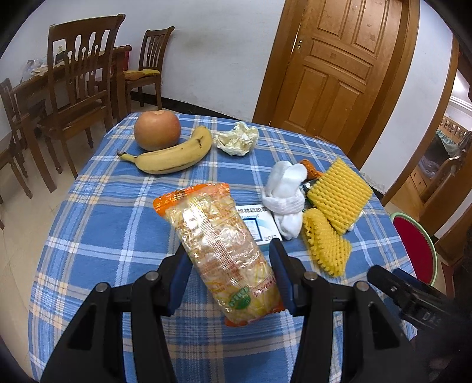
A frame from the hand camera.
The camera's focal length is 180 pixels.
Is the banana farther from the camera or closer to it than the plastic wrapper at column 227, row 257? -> farther
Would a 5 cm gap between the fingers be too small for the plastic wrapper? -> no
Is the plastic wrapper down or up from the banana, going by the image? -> down
